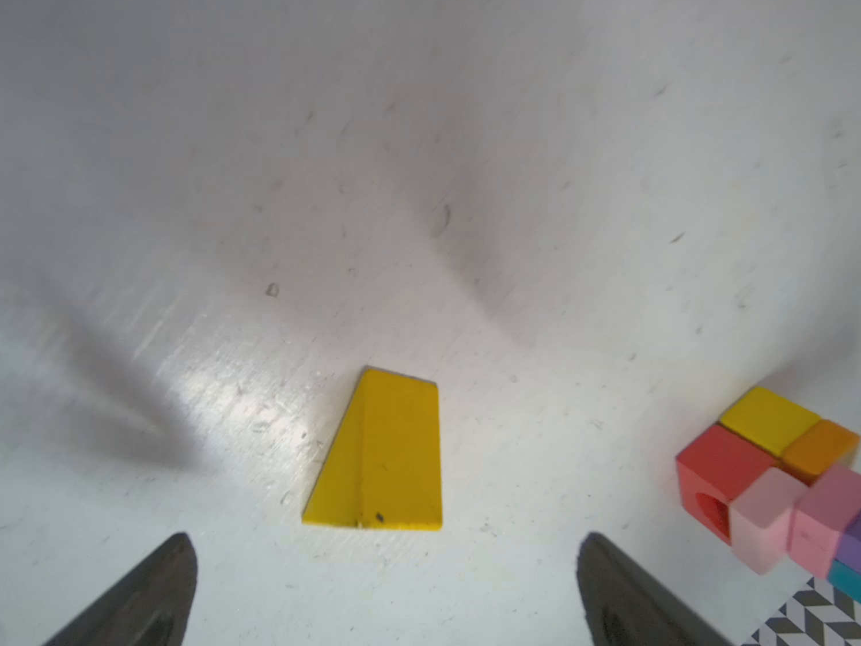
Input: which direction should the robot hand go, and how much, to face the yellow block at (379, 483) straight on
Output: right: 0.1 centimetres; up: 0.4 centimetres
